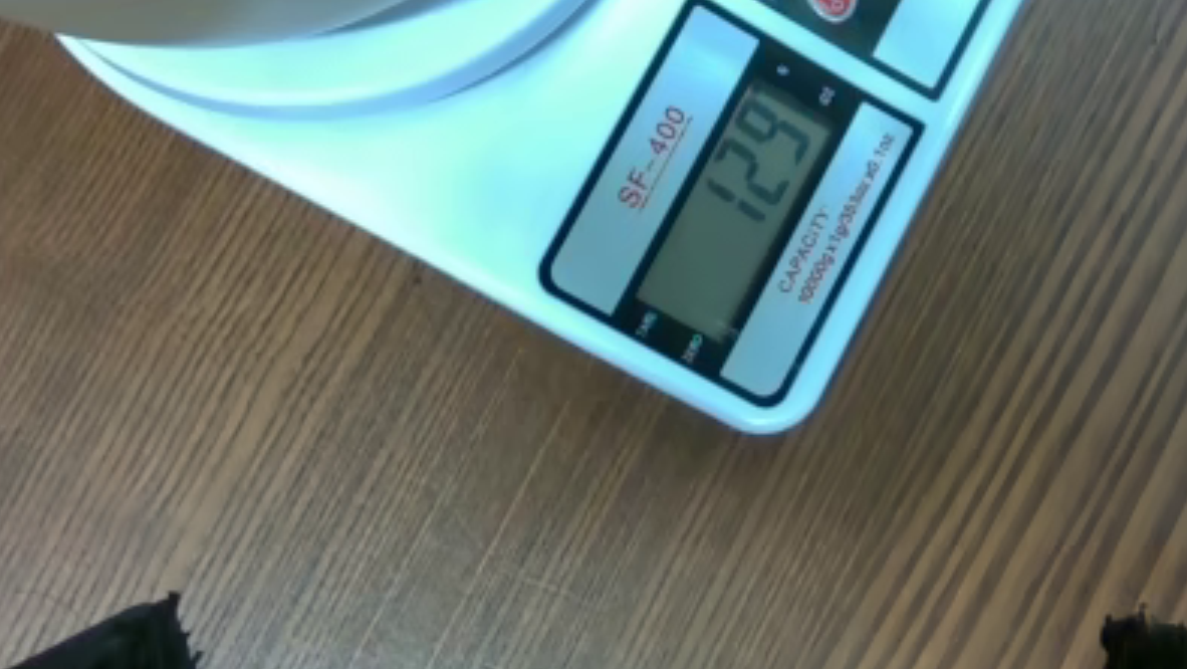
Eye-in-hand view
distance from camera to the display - 20.0 cm
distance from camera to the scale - 19.8 cm
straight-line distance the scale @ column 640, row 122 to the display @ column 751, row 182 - 2.6 cm
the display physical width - 2.0 cm
